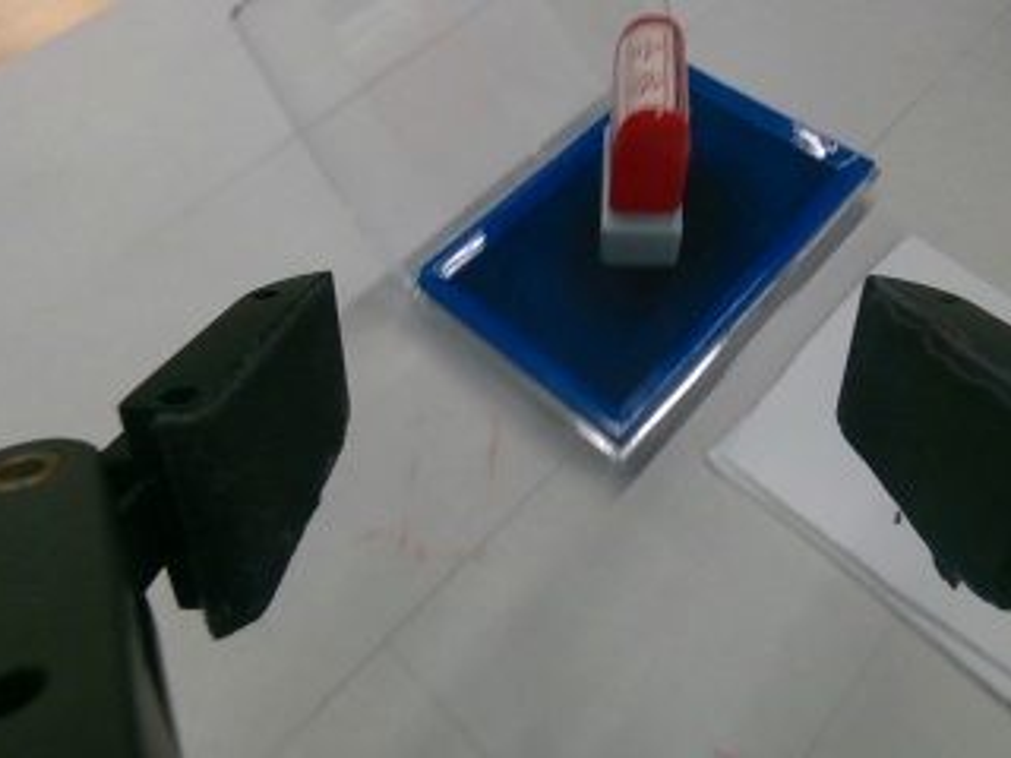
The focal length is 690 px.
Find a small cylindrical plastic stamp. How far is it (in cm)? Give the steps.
Position in the image: (646, 165)
Edges: (605, 137), (690, 141)
Size in the image = sqrt((690 - 605)^2 + (141 - 137)^2) = 85 px
True size: about 2.2 cm
Depth = focal length * true size / size in the image = 690 * 2.2 / 85 = 17.9 cm
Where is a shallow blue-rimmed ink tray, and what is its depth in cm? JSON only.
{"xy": [611, 336], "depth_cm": 19.9}
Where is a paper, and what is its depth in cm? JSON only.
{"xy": [785, 456], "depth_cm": 19.2}
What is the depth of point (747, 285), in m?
0.206
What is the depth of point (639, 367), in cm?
19.4
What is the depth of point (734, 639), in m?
0.172
